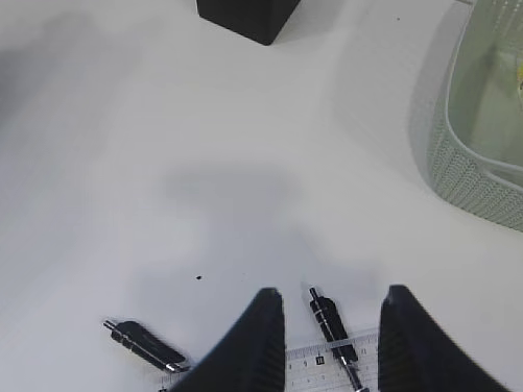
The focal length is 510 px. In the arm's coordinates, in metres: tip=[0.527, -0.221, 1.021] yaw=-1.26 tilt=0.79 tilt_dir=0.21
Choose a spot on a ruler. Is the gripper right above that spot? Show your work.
Ruler: pixel (323, 358)
Spot straight below the gripper: (289, 358)
Offset right in the image: about 0.022 m
Offset up in the image: about 0.000 m
Image right, in the arm's axes = (cos(yaw), sin(yaw)) = (cos(-1.26), sin(-1.26)) = (0.306, -0.952)
Image up, in the arm's axes = (-sin(yaw), cos(yaw)) = (0.952, 0.306)
Move = offset right * image right + offset up * image up = 0.022 * (0.306, -0.952) + 0.000 * (0.952, 0.306) = (0.007, -0.021) m
Goal = tip + move = (0.527, -0.221) + (0.007, -0.021) = (0.534, -0.242) m
Length of the move = sqrt(0.007^2 + (-0.021)^2) = 0.022 m
Lined up (within 0.02 m)? 0.022 >= 0.02, so no
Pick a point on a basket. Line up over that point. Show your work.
Basket: pixel (490, 189)
Spot straight below the gripper: (289, 358)
Offset right in the image: about 0.134 m
Offset up in the image: about 0.106 m
Image right, in the arm's axes = (cos(yaw), sin(yaw)) = (cos(-1.26), sin(-1.26)) = (0.306, -0.952)
Image up, in the arm's axes = (-sin(yaw), cos(yaw)) = (0.952, 0.306)
Move = offset right * image right + offset up * image up = 0.134 * (0.306, -0.952) + 0.106 * (0.952, 0.306) = (0.142, -0.095) m
Goal = tip + move = (0.527, -0.221) + (0.142, -0.095) = (0.669, -0.316) m
Length of the move = sqrt(0.142^2 + (-0.095)^2) = 0.171 m
Lined up to begin with (within 0.02 m)? 0.171 >= 0.02, so no
